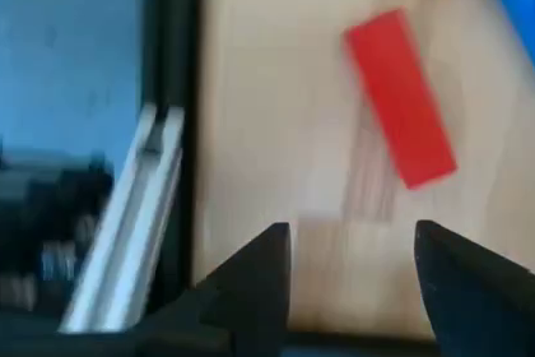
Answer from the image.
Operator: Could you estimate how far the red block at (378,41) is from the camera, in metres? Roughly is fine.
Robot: 0.17 metres.
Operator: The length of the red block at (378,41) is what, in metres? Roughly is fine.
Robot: 0.07 metres.
